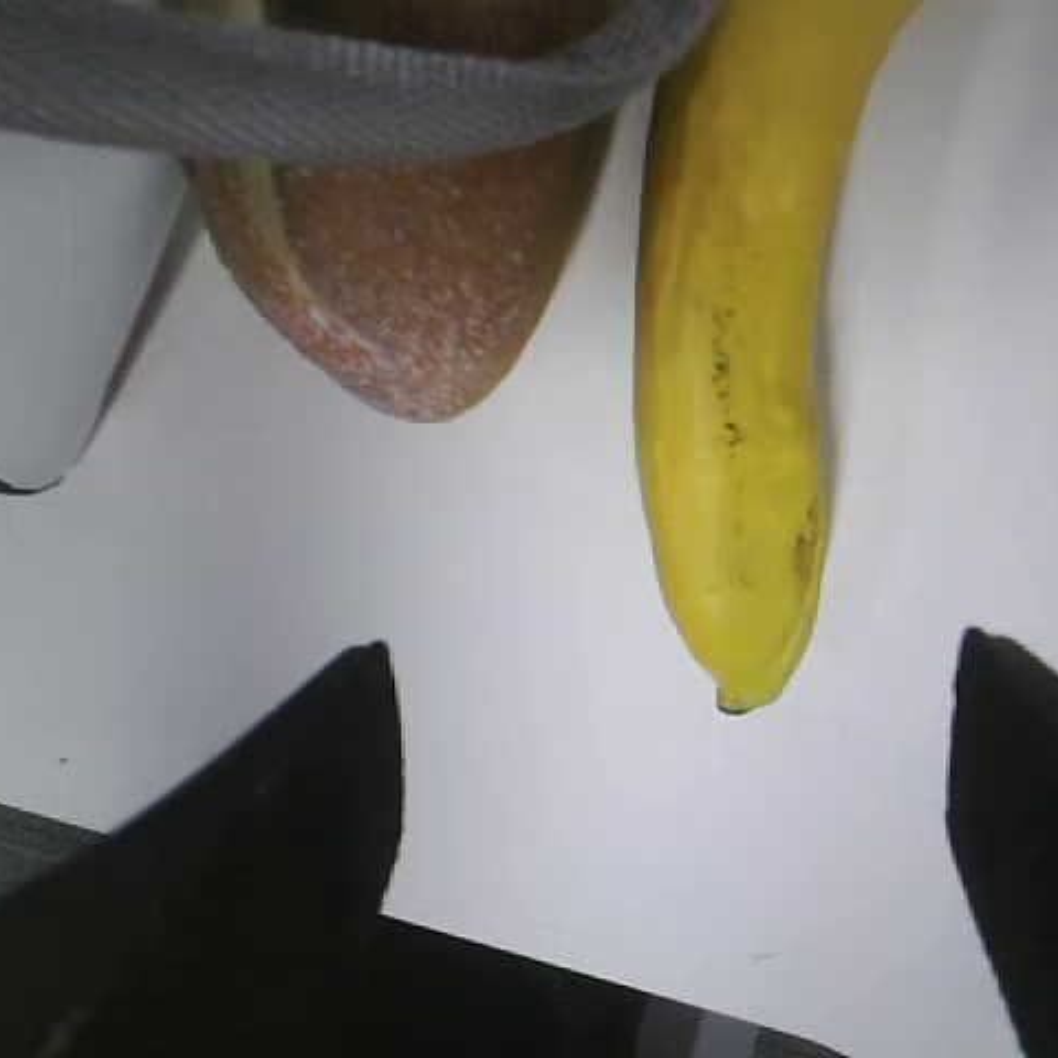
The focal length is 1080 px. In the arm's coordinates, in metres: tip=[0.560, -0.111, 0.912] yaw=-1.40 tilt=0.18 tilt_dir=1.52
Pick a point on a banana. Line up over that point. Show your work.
Banana: at (732, 375)
Going straight down, the gripper lands at: (742, 454)
Gap right in the image ≈ -0.002 m
Gap up in the image ≈ 0.014 m
Image right, in the arm's axes = (cos(yaw), sin(yaw)) = (cos(-1.40), sin(-1.40)) = (0.170, -0.985)
Image up, in the arm's axes = (-sin(yaw), cos(yaw)) = (0.985, 0.170)
Move = gap right * image right + gap up * image up = -0.002 * (0.170, -0.985) + 0.014 * (0.985, 0.170) = (0.013, 0.004) m
New position = tip + move = (0.560, -0.111) + (0.013, 0.004) = (0.573, -0.107) m
Length of the move = sqrt(0.013^2 + 0.004^2) = 0.014 m
Lined up before moving (within 0.02 m)? 0.014 < 0.02, so yes
